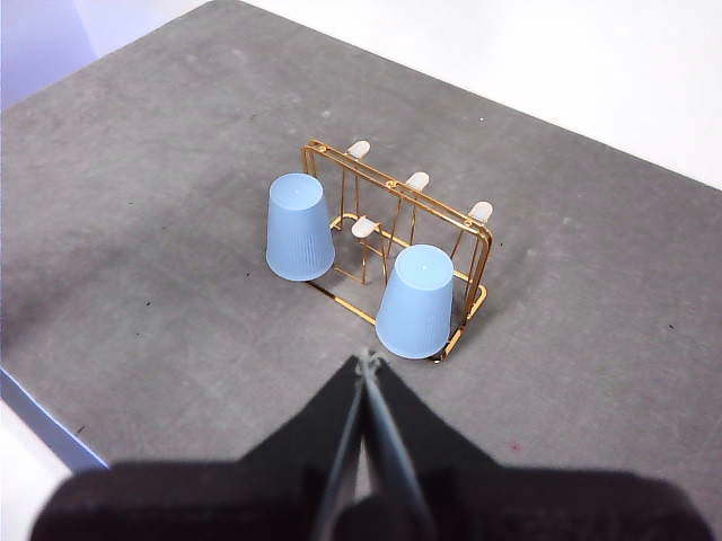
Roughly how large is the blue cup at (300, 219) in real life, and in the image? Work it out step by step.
Actual span: about 12.2 cm
Opposite edges: (300, 174), (300, 280)
Span in the image = 280 - 174 = 106 px
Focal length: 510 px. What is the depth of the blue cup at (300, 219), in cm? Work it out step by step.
Distance from the camera = focal length * actual span / span in the image = 510 * 12.2 / 106 = 58.7 cm
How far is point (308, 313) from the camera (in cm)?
61.7
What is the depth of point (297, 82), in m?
0.893
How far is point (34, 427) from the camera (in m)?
0.528
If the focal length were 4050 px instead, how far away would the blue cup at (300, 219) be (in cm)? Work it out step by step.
Distance from the camera = focal length * actual span / span in the image = 4050 * 12.2 / 106 = 466.1 cm
